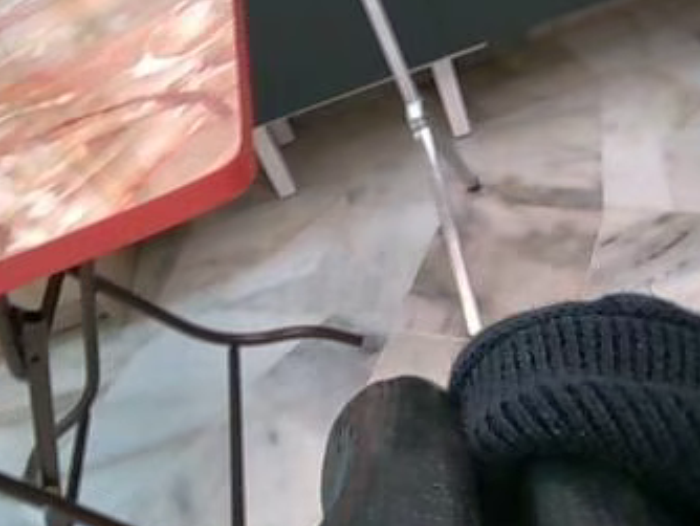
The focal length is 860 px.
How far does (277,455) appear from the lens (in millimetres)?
1255

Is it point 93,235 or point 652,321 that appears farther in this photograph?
point 93,235

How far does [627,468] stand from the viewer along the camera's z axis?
6.4 centimetres

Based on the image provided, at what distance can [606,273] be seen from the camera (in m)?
1.31

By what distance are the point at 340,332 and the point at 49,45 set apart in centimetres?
67.3

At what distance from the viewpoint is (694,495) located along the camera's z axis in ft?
0.20

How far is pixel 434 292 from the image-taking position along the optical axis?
1.42m

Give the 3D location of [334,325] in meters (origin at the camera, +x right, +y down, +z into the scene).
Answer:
(-0.023, 0.109, 1.447)

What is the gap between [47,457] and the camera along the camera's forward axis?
2.898 feet

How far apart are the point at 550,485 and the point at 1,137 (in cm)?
66.3

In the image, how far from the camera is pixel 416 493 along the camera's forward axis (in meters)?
0.07

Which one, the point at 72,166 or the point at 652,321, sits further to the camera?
the point at 72,166

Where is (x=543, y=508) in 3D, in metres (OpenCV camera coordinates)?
(0.015, 0.019, 0.064)

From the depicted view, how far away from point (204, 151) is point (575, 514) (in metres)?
0.48

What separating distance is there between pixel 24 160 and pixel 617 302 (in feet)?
1.95

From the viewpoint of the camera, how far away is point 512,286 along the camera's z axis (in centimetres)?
136.6

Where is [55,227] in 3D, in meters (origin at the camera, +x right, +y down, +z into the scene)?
(-0.172, -0.020, 0.522)

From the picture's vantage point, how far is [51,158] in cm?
60.1

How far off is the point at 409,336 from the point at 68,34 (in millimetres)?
731

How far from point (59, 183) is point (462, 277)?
79.9 centimetres
